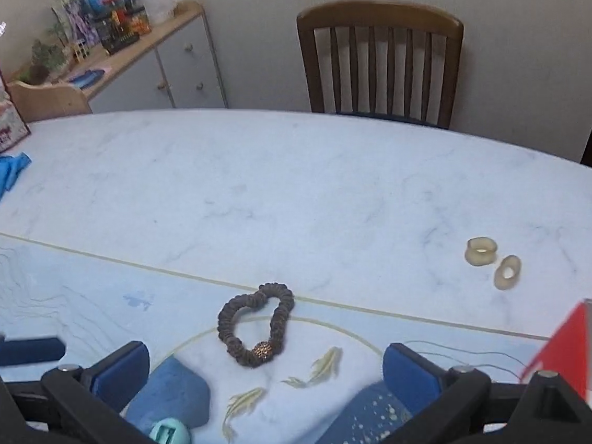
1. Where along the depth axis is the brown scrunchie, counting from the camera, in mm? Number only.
310
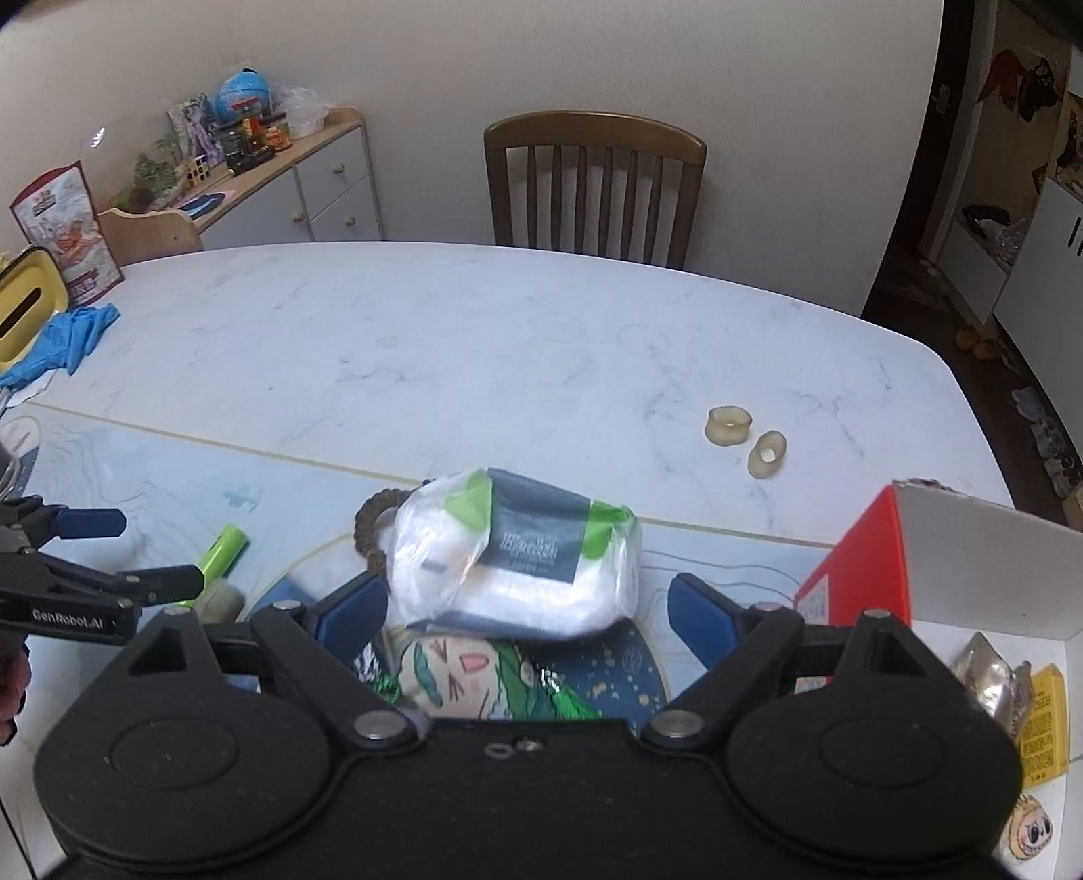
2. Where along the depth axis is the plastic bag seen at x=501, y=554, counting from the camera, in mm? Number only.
219
